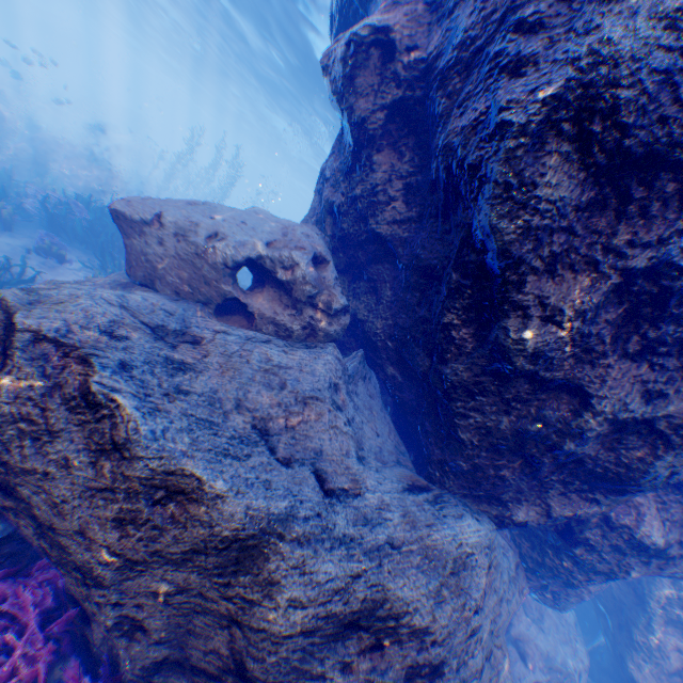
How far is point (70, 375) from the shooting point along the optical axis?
2996 mm

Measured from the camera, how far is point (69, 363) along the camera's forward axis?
3.02 metres

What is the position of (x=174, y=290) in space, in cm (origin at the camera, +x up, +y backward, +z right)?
(78, -526, -257)

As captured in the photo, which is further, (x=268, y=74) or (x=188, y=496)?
(x=268, y=74)

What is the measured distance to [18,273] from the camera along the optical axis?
8.95 m

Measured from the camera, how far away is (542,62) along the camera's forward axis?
8.20ft

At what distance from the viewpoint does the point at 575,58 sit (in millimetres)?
2344

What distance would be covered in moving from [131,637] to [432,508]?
333 centimetres

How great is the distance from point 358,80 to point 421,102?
39.5 inches

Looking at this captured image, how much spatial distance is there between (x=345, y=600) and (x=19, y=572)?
3.62 m

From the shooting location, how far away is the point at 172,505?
296cm

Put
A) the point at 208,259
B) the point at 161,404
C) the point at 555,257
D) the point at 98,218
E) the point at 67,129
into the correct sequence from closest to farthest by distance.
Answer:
the point at 555,257
the point at 161,404
the point at 208,259
the point at 98,218
the point at 67,129

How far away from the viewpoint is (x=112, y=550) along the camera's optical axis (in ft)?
9.68

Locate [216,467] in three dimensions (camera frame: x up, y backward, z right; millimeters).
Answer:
(-1117, -3016, -1107)

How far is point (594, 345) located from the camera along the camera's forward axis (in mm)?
3107

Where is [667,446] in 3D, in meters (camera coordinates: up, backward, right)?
(-1.05, -3.40, 3.25)

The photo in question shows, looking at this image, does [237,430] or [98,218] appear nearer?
[237,430]

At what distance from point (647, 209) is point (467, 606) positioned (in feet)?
13.8

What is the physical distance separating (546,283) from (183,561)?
397 cm

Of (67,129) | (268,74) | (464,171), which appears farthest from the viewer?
(67,129)

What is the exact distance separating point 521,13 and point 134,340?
458cm

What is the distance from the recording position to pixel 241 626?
3.05 m

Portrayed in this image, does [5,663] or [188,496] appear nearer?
[188,496]
